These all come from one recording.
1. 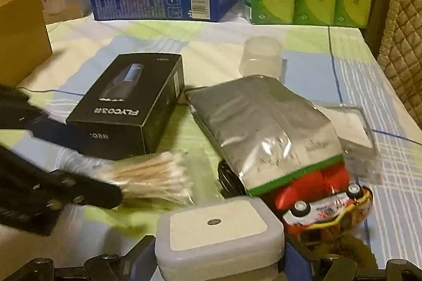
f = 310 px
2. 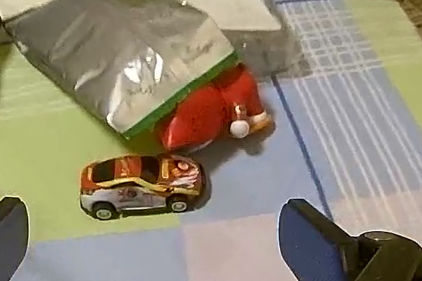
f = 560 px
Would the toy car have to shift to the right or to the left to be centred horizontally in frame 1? left
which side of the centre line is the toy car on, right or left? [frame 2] left
